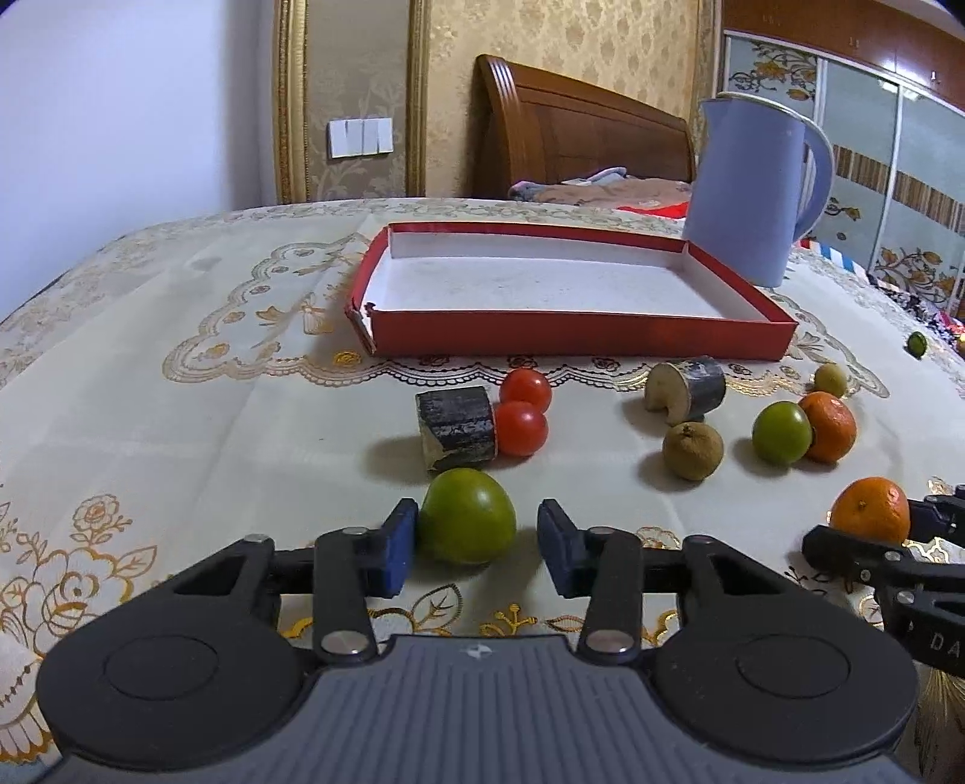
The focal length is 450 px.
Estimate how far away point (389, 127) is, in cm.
94.9
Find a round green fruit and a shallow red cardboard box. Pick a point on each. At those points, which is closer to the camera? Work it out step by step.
Round green fruit: at (468, 515), depth ≈ 14.6 cm
Shallow red cardboard box: at (578, 338), depth ≈ 27.0 cm
Compare the depths: 14.6 < 27.0
Answer: round green fruit
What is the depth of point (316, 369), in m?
0.258
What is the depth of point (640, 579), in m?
0.078
